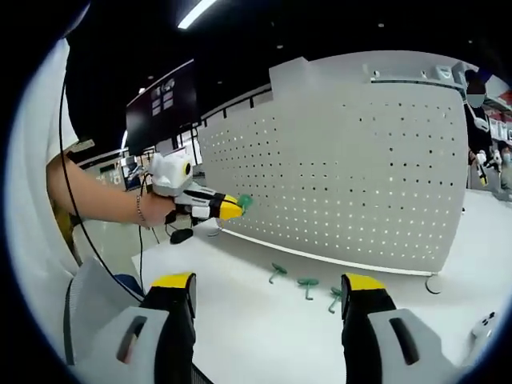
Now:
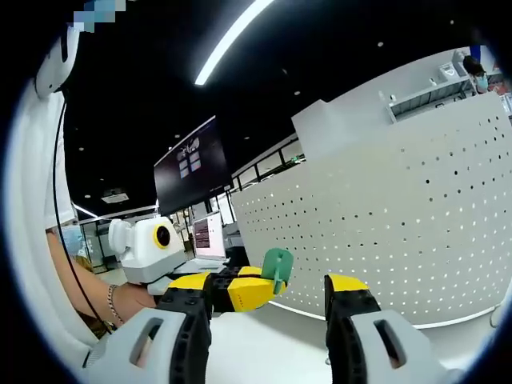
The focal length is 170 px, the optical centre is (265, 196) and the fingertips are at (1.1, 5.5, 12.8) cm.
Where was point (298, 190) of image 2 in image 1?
[260, 130]
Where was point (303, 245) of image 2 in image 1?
[264, 183]
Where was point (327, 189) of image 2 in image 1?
[289, 133]
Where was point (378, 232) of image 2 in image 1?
[329, 180]
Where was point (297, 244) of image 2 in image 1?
[259, 182]
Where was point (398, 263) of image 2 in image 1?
[344, 210]
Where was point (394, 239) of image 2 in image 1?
[342, 188]
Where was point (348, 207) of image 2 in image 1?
[305, 155]
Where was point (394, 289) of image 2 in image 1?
[340, 232]
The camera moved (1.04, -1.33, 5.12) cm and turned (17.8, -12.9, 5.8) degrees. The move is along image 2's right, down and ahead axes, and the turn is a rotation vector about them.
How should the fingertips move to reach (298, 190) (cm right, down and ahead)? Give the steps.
Match in image 1: (260, 130)
Lens distortion: small
Without the rotation = (260, 130) rotated by (-17.8, 12.9, -5.8) degrees = (294, 184)
Parallax in y = 184 − 190 = -6 px, too small to triangulate
Depth ≈ 33.2 cm
Right of the camera = (x − centre x) × depth ÷ focal length = (298 − 265) × 33.2 ÷ 170 = 6.4 cm
Down from the camera = (y − centre y) × depth ÷ focal length = (190 − 196) × 33.2 ÷ 170 = -1.2 cm
From the fingertips = (right, down, depth) − fingertips = (6.4, -1.2, 33.2) − (1.1, 5.5, 12.8) = (5.3, -6.7, 20.4) cm
Would the fingertips close on that exact spot? no
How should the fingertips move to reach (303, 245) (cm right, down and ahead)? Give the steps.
Match in image 1: (264, 183)
Lens distortion: too large to triangulate
Depth ≈ 34.2 cm
Right of the camera ≈ 8.0 cm
Down from the camera ≈ 10.3 cm
From the fingertips = (right, down, depth) − fingertips = (8.0, 10.3, 34.2) − (1.1, 5.5, 12.8) = (6.9, 4.8, 21.4) cm
Would the fingertips close on that exact spot? no
